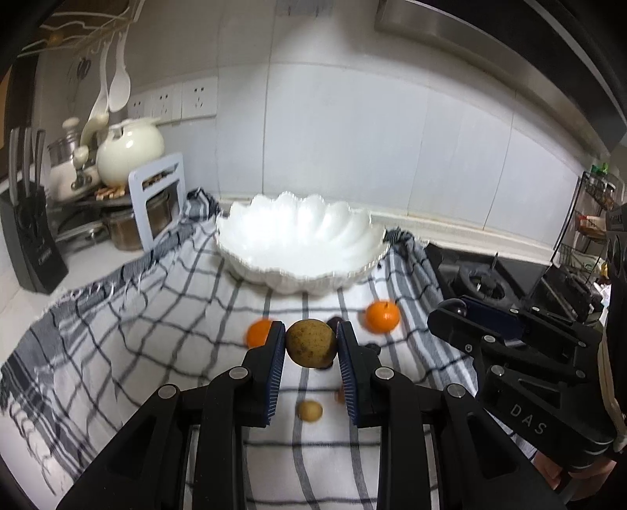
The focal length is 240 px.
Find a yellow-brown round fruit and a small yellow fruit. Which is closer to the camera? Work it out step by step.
Yellow-brown round fruit: at (311, 342), depth: about 11.1 cm
Small yellow fruit: at (309, 410), depth: about 19.2 cm
Compare the depths: 11.1 < 19.2
Answer: yellow-brown round fruit
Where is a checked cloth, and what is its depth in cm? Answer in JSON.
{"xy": [164, 325], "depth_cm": 26.9}
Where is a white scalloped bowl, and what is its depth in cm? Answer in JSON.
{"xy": [301, 244], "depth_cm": 45.1}
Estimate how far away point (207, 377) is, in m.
0.22
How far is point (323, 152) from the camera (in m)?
0.46
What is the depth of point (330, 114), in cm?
41.1
